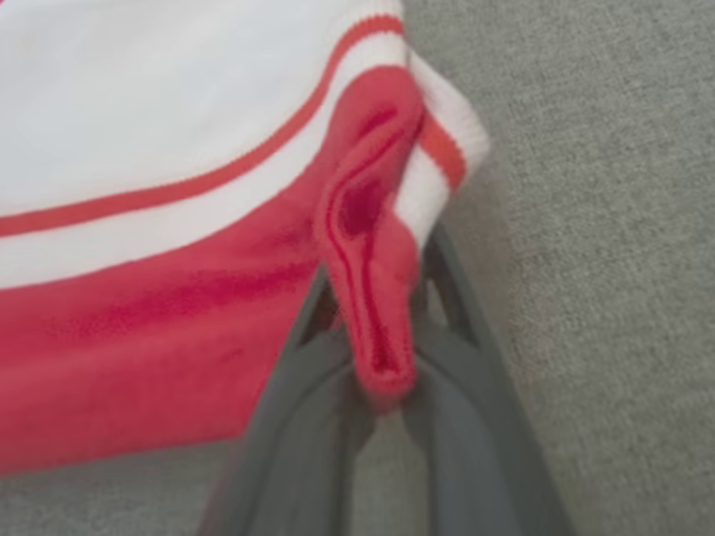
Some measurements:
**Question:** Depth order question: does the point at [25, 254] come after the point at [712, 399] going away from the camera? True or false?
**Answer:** true

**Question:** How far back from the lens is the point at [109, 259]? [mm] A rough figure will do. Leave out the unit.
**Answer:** 154

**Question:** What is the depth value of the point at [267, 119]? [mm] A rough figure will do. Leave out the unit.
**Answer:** 157

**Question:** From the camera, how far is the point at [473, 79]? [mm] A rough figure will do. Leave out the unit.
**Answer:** 153

